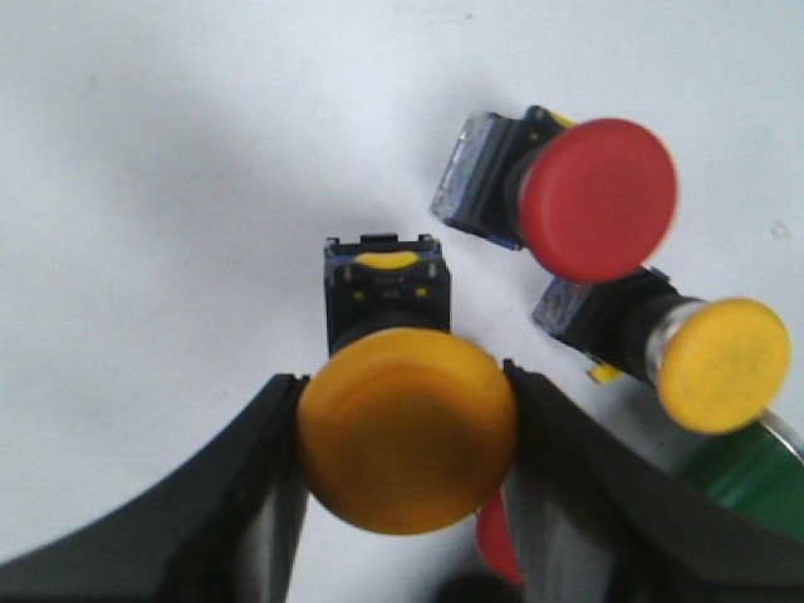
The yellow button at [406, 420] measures 3.8 centimeters across.
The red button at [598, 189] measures 3.7 centimeters across.
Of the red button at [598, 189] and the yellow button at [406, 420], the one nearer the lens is the yellow button.
